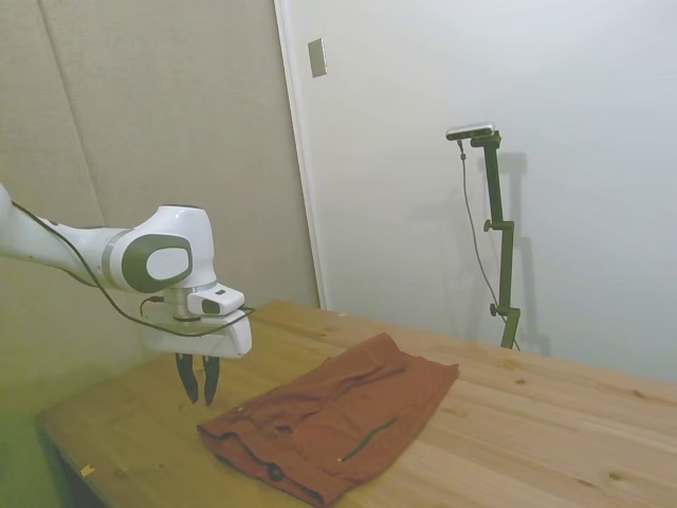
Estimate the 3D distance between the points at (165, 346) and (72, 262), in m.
0.21
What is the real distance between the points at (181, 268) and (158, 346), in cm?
19.6
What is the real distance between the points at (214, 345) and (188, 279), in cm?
12.1
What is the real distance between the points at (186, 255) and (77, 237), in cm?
16.1
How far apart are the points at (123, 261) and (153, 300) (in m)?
0.18
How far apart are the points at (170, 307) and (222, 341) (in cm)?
10.1
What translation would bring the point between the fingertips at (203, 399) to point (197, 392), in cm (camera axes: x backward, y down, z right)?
-0.2, -1.3, -1.2
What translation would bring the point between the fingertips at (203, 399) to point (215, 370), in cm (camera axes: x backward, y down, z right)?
1.5, -5.6, 2.5
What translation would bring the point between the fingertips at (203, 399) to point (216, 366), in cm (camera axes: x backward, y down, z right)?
1.4, -6.3, 2.7
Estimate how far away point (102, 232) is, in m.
0.64
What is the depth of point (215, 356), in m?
0.72
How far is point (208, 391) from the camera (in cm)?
72.8
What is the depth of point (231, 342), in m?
0.69
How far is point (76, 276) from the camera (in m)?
0.64
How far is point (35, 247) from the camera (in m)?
0.56
